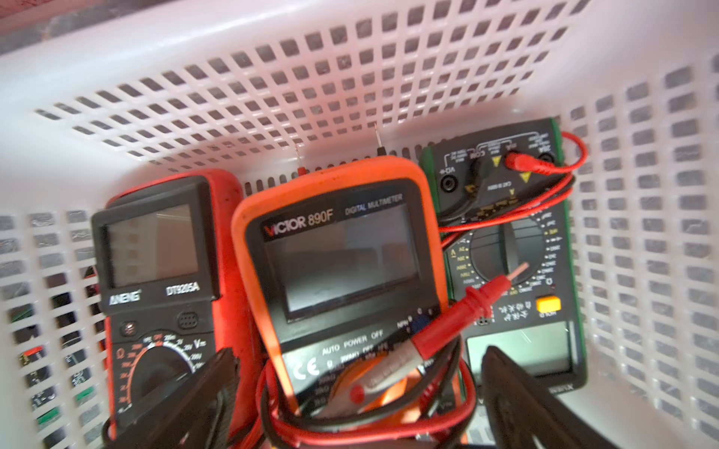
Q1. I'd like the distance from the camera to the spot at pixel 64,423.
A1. It's roughly 130 mm from the lens.

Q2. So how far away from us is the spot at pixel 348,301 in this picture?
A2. I'd estimate 103 mm.

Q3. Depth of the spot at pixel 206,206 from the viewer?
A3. About 131 mm from the camera.

